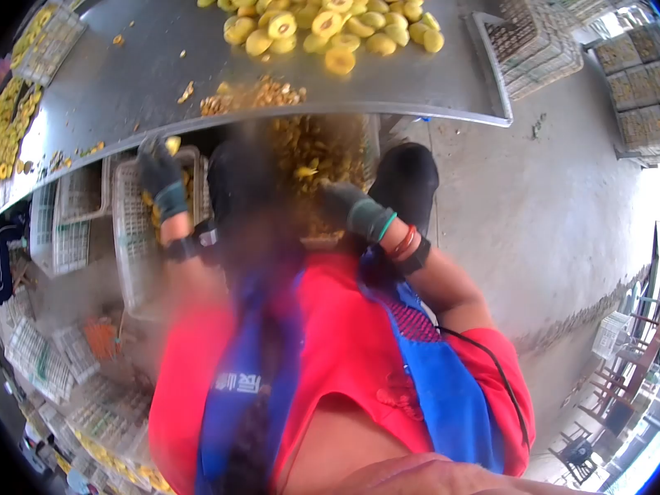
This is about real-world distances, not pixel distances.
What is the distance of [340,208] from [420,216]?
17.7 centimetres

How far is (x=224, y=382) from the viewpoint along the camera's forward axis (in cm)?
19.4

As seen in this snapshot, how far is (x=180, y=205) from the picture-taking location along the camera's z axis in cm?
34.2

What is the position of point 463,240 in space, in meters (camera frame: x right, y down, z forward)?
(0.556, -0.026, 0.960)

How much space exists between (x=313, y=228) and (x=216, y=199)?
1.258 feet

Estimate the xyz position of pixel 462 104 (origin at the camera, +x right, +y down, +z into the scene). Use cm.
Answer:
(33.1, -36.0, 50.0)

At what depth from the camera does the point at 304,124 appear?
69.1cm

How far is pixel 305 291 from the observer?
32.0 cm

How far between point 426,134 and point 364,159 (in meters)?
0.365

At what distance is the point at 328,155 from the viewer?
71.5cm

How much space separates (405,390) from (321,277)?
211mm

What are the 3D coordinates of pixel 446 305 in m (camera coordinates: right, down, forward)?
(0.184, 0.094, 0.365)

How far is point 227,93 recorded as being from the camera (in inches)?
18.14

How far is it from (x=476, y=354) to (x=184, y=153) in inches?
31.02

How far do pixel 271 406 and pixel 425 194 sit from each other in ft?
1.444

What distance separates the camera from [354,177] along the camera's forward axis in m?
0.773

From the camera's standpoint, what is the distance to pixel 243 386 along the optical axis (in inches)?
7.61

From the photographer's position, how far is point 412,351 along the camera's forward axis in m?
0.245
